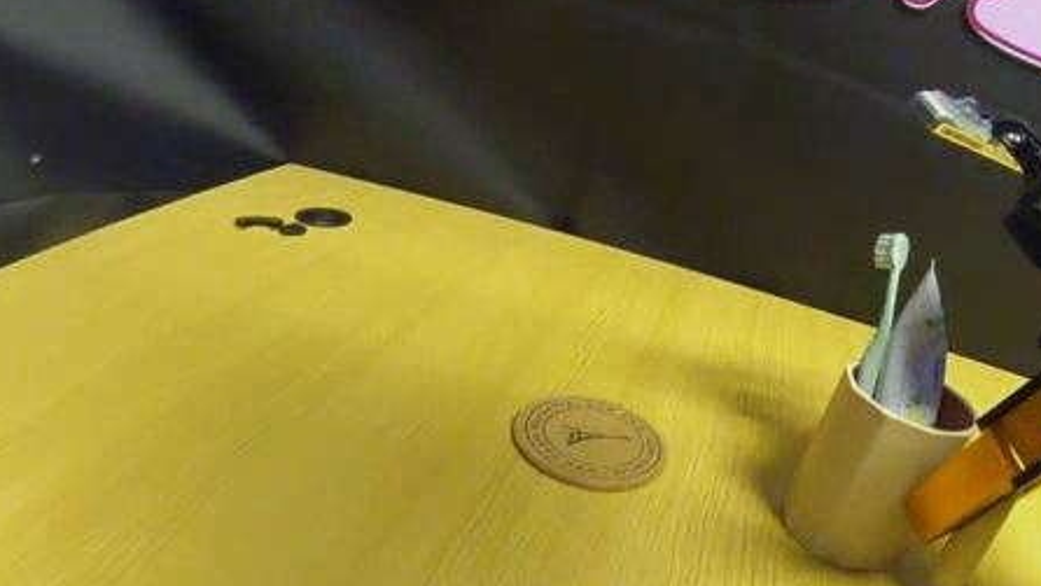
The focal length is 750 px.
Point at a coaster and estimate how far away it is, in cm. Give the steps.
Position in the image: (589, 442)
Endpoints: (514, 443), (661, 443)
Span in pixels = 661 - 514 = 147 px
Actual span ≈ 9.1 cm
Depth = focal length · actual span / span in pixels = 750 · 9.1 / 147 = 46.4 cm
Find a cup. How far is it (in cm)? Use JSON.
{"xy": [869, 454], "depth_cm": 35.9}
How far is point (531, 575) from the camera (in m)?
0.332
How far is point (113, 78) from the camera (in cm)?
60.7
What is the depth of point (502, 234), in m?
0.724
